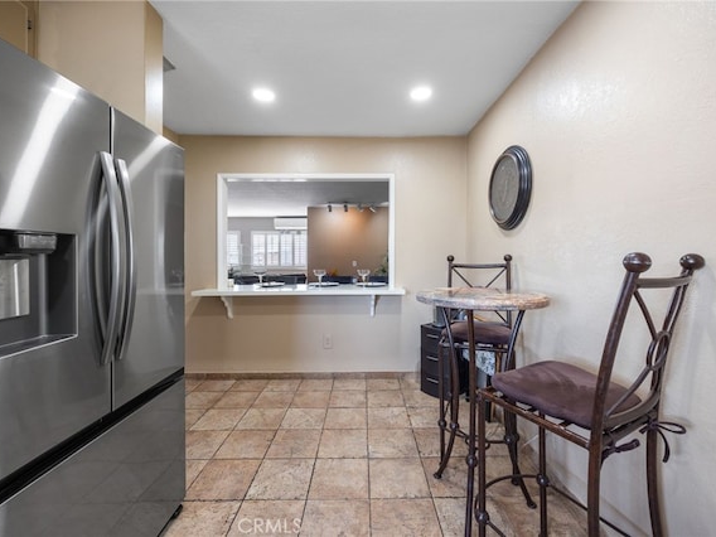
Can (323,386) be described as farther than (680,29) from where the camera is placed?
Yes

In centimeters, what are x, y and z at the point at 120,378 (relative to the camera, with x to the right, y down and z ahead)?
(-81, 38, 110)

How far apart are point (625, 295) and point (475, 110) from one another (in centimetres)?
224

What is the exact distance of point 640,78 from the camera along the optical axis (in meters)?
1.14

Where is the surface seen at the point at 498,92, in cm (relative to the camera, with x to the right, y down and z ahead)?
(101, -126, 224)

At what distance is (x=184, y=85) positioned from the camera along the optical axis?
2192 millimetres

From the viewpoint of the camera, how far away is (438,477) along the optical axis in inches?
67.5

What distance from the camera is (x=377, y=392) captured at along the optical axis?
9.33 feet

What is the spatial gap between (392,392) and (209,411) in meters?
1.53

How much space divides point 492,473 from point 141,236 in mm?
2118

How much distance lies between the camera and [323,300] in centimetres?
319

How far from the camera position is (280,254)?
8.73 meters

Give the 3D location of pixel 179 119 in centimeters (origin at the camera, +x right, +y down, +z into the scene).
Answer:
(-152, -128, 273)

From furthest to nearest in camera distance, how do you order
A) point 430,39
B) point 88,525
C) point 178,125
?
point 178,125, point 430,39, point 88,525

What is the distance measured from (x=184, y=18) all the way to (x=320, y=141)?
1597 millimetres

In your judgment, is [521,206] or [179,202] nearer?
[179,202]

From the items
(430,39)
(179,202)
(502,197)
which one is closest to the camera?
(179,202)

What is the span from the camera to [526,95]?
6.32 feet

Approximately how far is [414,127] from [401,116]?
280 millimetres

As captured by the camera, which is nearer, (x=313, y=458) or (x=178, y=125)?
(x=313, y=458)

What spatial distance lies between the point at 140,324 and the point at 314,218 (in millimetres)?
5693

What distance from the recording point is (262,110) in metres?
2.53

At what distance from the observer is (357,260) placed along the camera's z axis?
6.69 meters
